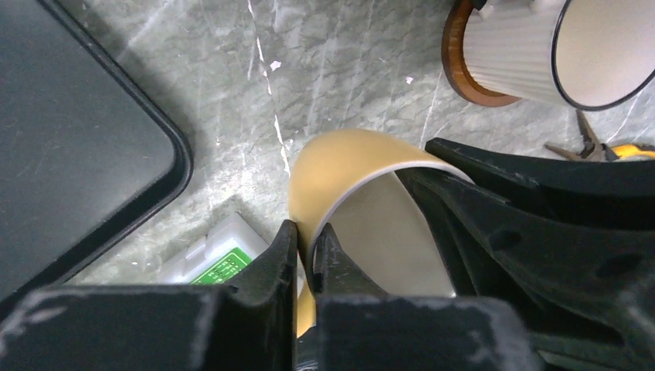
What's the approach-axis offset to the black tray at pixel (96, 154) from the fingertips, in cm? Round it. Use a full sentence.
Depth-wise, along the approach, the black tray at pixel (96, 154) lies in front of the fingers by 9 centimeters.
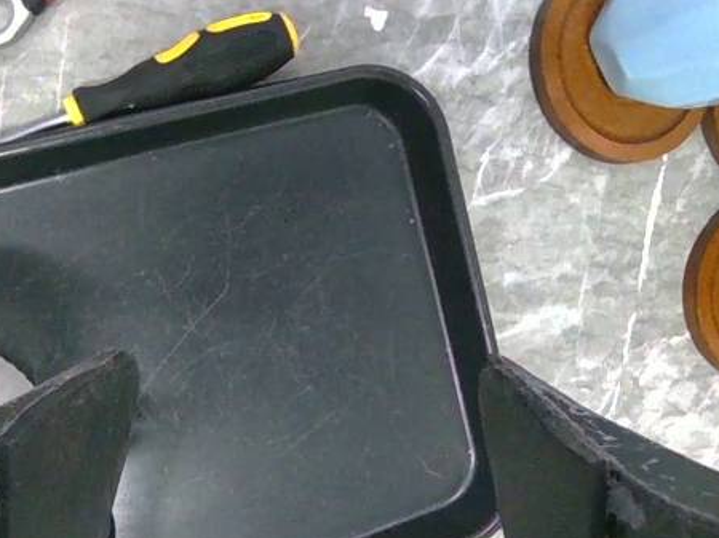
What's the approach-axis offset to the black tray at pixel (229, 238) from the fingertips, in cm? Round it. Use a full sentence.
Depth-wise, along the approach, the black tray at pixel (229, 238) lies in front of the fingers by 14 centimeters.
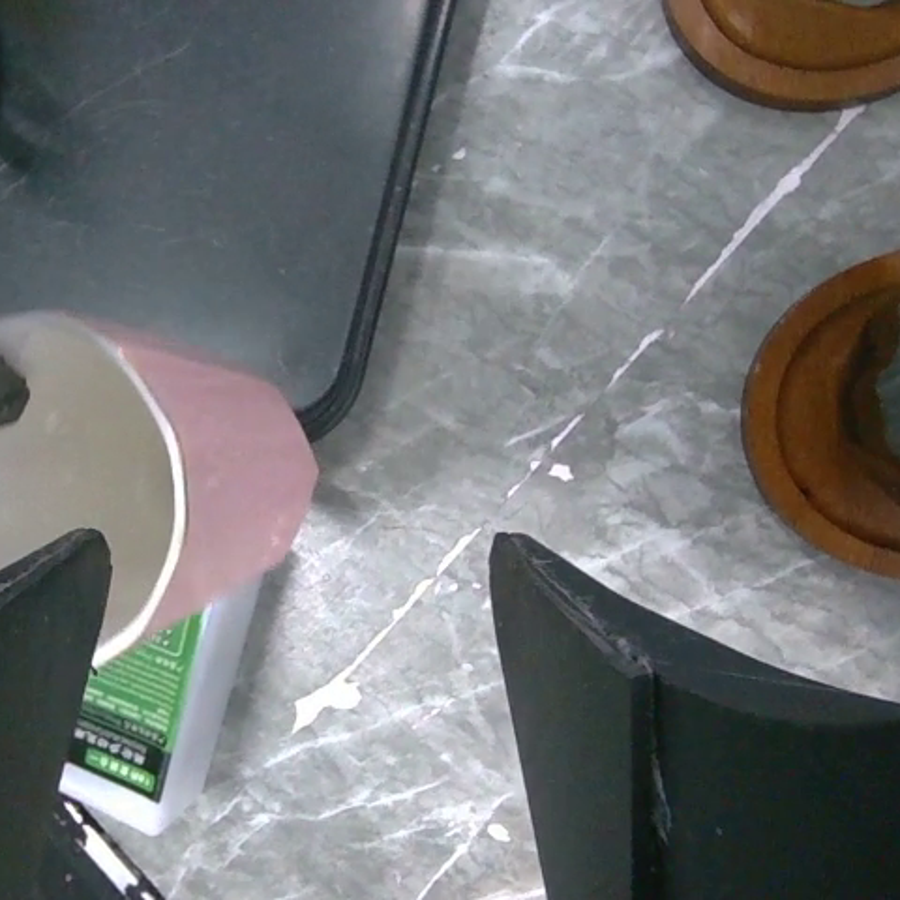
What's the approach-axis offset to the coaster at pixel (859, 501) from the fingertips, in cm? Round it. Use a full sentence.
Depth-wise, along the approach, the coaster at pixel (859, 501) lies in front of the fingers by 8 centimeters.
